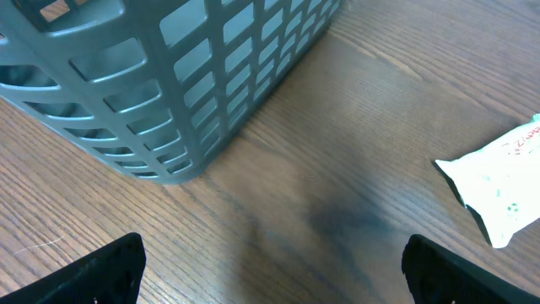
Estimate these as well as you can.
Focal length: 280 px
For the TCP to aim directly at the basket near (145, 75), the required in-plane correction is 5 cm left and 5 cm up.
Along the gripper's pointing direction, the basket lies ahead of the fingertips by 5 cm.
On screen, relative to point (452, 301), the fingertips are higher.
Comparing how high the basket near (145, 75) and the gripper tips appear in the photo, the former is higher.
